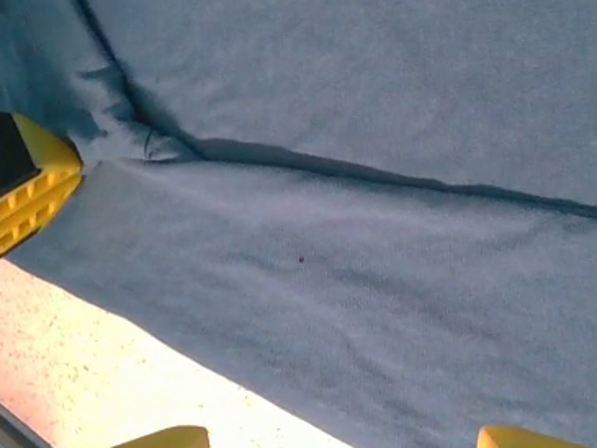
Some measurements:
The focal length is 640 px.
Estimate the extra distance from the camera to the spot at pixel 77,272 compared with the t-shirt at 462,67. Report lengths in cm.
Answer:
19.0
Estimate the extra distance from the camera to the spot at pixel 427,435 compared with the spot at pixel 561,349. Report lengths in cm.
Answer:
4.1
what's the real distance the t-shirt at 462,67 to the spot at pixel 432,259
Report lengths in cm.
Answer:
6.5
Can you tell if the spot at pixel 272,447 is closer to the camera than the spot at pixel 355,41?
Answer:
No
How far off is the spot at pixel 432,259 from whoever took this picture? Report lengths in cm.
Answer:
22.0
